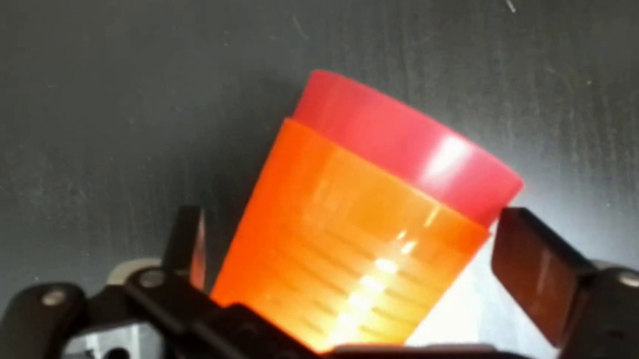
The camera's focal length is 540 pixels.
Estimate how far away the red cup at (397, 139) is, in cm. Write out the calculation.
Real size: about 6.5 cm
Opposite edges: (305, 89), (510, 200)
Apparent size = sqrt((510 - 305)^2 + (200 - 89)^2) = 233 px
Distance from the camera = focal length * real size / apparent size = 540 * 6.5 / 233 = 15.1 cm
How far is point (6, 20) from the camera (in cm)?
21.7
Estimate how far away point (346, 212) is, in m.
0.142
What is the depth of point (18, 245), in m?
0.216
